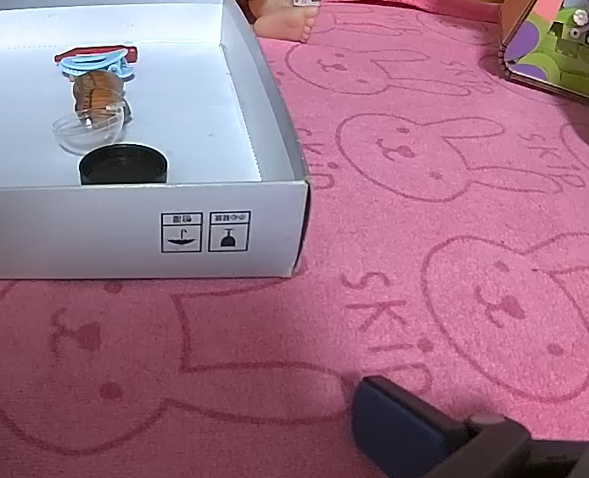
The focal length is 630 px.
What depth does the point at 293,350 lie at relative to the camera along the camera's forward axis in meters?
0.178

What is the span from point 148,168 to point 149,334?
3.12 inches

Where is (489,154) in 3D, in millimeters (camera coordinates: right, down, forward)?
(95, -40, 295)

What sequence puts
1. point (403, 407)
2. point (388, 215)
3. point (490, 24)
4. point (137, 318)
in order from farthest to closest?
point (490, 24), point (388, 215), point (137, 318), point (403, 407)

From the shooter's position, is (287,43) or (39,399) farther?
(287,43)

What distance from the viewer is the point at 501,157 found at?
29.6cm

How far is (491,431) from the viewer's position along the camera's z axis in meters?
0.086

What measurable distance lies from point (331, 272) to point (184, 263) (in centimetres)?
5.0

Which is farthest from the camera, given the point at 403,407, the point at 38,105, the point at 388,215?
the point at 38,105

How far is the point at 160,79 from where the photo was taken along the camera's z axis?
0.313 metres

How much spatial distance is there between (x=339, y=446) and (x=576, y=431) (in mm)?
73

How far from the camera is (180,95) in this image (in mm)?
300

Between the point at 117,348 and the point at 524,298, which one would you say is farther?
the point at 524,298

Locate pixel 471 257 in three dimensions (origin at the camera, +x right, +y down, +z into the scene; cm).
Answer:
(6.5, 0.7, 22.6)

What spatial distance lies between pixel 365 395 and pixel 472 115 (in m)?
0.230

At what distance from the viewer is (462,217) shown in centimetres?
24.7

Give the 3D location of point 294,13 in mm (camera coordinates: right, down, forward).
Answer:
(4, -139, 376)

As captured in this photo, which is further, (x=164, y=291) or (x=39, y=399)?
(x=164, y=291)

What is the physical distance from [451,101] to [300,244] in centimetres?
19.1

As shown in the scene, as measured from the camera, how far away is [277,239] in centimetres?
19.0

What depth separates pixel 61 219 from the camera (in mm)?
172

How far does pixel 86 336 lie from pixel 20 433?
0.121 ft

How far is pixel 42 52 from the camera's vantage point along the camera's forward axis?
1.092ft
